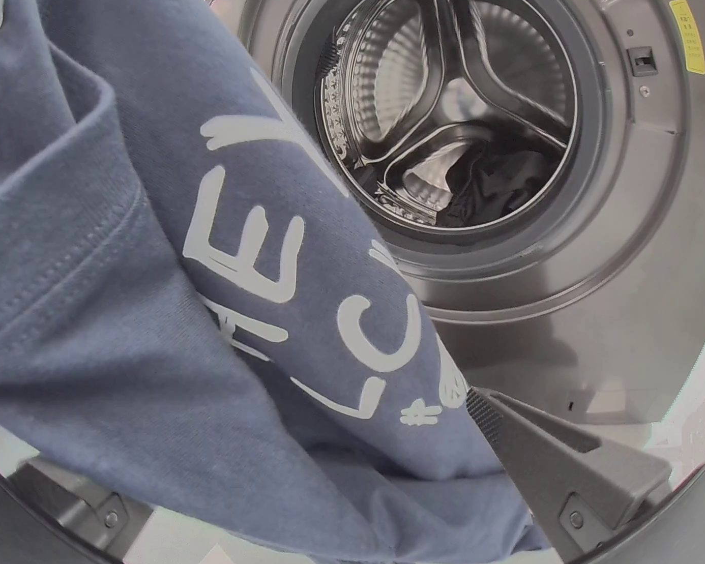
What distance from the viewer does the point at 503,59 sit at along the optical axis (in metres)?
0.311

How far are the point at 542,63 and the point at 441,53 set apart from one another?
173mm

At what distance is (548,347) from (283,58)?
17.52 inches

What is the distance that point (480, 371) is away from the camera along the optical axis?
0.351m

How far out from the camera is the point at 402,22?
1.129 ft

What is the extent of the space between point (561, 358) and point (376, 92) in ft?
1.818

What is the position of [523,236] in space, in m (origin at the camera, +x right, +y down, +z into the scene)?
(0.162, -0.040, 0.223)

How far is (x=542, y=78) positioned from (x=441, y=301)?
15.96 inches

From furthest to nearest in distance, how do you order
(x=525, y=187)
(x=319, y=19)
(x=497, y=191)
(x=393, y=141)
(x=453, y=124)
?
(x=393, y=141), (x=453, y=124), (x=497, y=191), (x=525, y=187), (x=319, y=19)

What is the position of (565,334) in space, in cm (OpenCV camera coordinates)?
(23.4, 6.2, 24.5)

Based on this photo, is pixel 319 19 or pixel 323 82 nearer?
pixel 319 19

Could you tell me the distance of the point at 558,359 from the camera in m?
0.266

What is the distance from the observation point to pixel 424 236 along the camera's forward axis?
338mm

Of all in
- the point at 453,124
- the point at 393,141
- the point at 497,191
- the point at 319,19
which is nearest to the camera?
the point at 319,19

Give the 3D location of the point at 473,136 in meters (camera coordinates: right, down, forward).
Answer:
(0.219, -0.254, 0.404)

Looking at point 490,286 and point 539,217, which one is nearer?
point 539,217

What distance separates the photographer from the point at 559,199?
0.607ft

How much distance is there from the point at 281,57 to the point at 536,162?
1.048 ft

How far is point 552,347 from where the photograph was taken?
0.264 meters

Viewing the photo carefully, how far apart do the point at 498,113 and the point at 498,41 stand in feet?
0.417

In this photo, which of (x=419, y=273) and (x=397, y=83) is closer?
(x=419, y=273)

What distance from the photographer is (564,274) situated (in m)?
0.217

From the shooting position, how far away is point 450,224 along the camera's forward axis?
344 millimetres
